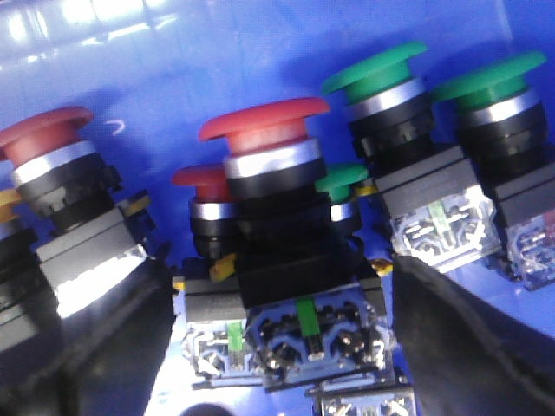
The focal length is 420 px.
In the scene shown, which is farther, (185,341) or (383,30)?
(383,30)

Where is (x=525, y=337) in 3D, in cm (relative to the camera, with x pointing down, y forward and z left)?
(2.5, 7.2, -4.1)

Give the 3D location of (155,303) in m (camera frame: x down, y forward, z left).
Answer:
(0.026, 0.098, 0.028)

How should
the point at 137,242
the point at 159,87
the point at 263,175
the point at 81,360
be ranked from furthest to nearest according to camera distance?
the point at 159,87, the point at 137,242, the point at 263,175, the point at 81,360

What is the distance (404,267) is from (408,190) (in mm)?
49

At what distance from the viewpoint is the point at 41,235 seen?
162 mm

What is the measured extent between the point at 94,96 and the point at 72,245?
59 mm

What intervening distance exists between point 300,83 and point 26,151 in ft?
0.33

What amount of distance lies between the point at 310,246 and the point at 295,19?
99 millimetres

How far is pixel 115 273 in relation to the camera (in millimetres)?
144

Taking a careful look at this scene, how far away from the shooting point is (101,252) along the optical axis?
0.14 m

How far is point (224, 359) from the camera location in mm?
147

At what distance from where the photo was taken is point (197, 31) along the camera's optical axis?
168 mm

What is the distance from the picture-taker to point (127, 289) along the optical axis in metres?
0.09

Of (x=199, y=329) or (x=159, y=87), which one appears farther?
(x=159, y=87)

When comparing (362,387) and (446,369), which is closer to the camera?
(446,369)

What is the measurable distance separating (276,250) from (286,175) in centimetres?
2.1

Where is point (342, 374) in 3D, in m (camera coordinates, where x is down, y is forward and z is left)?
(0.052, 0.119, -0.018)

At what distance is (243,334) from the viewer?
14.6cm

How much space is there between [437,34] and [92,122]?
0.460 ft

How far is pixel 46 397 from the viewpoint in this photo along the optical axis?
0.06m

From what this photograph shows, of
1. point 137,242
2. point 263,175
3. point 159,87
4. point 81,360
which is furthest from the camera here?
point 159,87

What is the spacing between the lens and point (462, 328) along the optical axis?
79mm
